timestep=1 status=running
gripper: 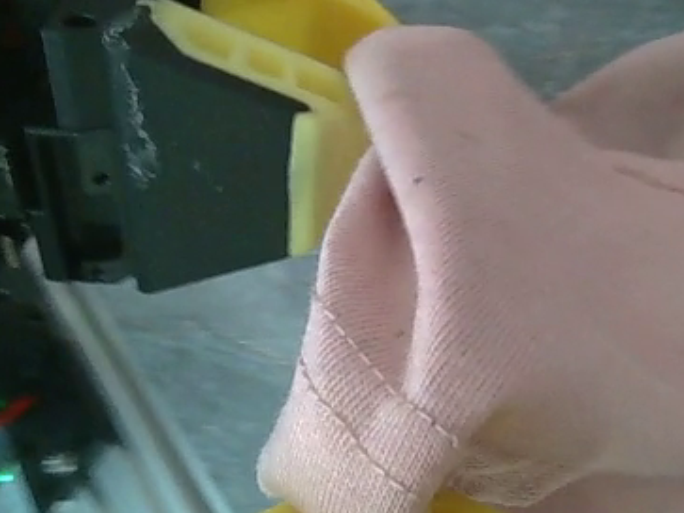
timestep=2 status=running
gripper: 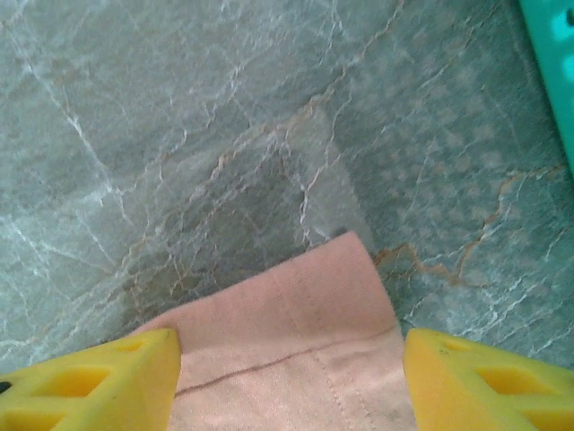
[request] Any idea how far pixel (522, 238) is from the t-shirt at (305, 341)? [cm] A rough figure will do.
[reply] 8
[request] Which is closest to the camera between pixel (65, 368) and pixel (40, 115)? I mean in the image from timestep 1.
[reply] pixel (40, 115)
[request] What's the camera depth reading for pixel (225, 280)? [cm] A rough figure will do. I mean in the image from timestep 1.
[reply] 39
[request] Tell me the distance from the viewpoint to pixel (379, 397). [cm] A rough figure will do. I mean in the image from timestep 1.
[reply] 7
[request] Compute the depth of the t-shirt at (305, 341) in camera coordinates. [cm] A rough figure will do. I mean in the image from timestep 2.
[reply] 10
